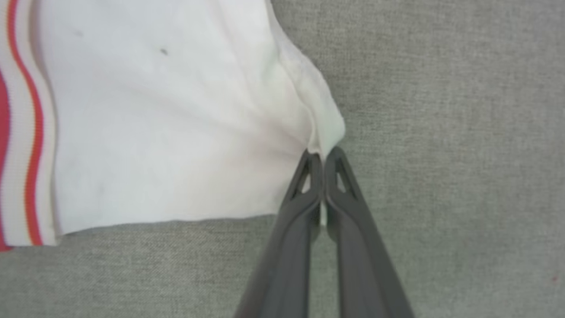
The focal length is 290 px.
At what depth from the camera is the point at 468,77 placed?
118 mm

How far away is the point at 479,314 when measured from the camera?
0.134m

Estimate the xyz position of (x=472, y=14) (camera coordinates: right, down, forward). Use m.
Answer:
(0.085, -0.065, 0.115)

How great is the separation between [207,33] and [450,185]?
12.2 cm

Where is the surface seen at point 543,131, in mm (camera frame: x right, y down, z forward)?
(125, -13, 122)

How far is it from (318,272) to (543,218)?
114mm

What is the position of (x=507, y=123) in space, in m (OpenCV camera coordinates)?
(0.105, -0.016, 0.121)

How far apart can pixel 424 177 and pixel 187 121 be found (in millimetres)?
103

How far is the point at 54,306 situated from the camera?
0.128m

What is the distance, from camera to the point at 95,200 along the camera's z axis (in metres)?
0.125

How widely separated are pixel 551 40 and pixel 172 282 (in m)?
0.204

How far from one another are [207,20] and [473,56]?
115 mm

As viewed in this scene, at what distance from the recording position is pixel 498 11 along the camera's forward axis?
0.115 metres

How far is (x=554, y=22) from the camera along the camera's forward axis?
0.382 ft

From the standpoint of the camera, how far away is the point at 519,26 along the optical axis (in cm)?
11.6

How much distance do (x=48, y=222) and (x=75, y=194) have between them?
0.66 inches

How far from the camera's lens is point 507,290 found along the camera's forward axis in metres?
0.133

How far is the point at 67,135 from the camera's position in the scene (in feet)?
0.393
